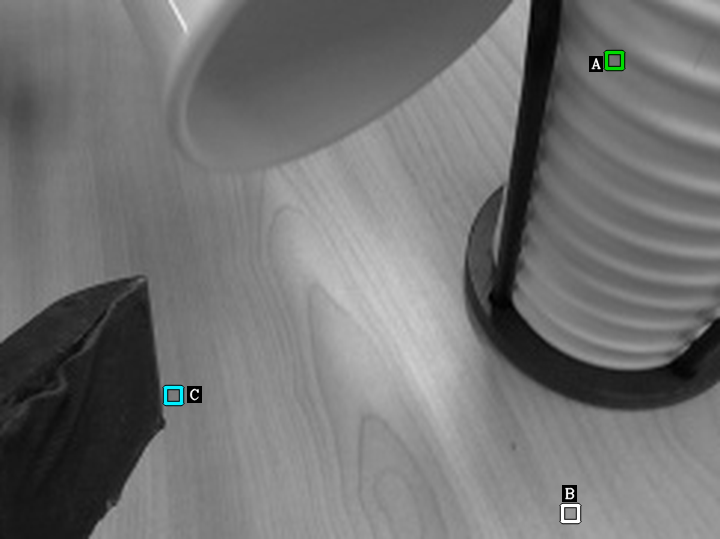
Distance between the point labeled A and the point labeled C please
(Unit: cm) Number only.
17.3
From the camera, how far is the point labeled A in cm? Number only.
13.1
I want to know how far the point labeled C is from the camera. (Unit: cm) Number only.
22.4
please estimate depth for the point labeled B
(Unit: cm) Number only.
19.4
